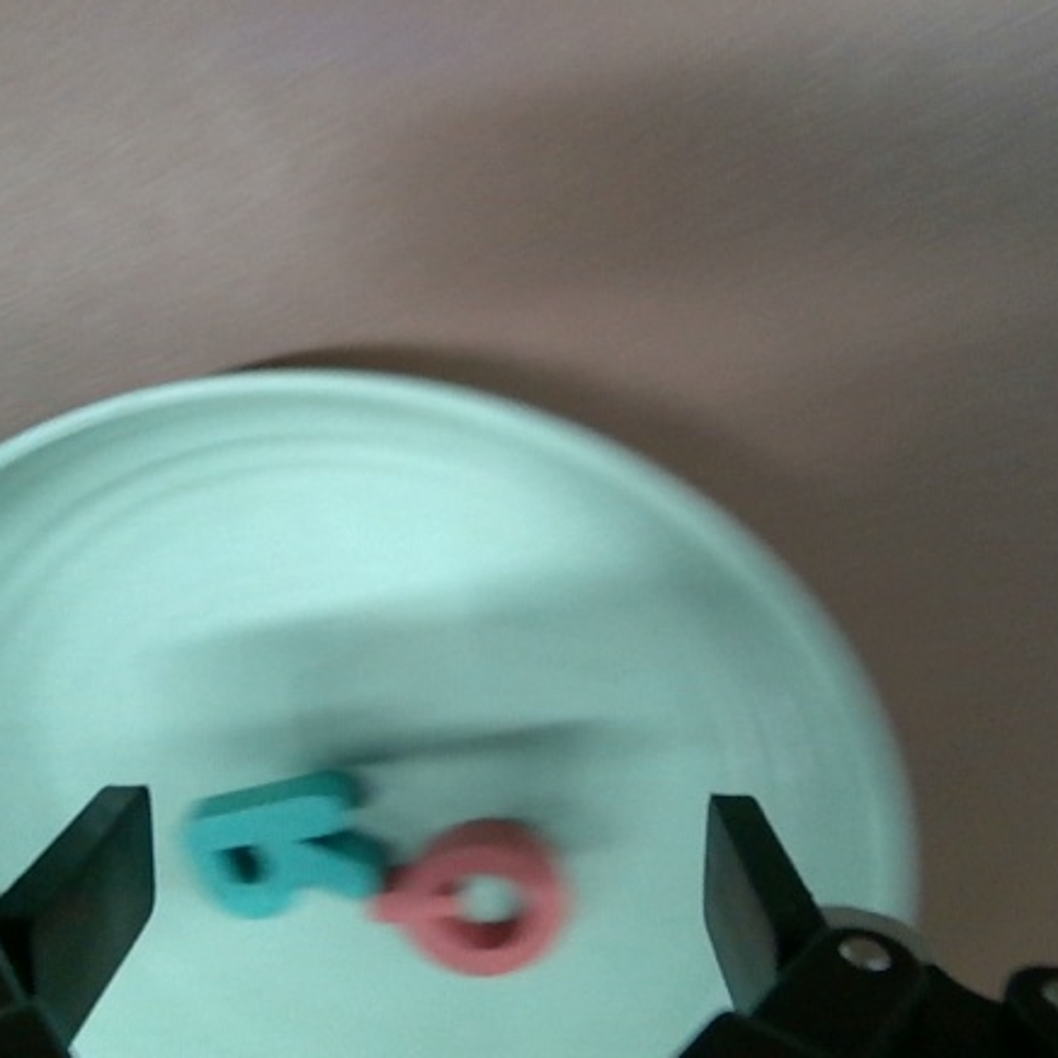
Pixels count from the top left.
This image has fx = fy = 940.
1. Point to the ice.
I don't see the ice anywhere in the frame.
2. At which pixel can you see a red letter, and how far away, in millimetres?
[479, 889], 192 millimetres
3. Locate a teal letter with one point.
[282, 848]
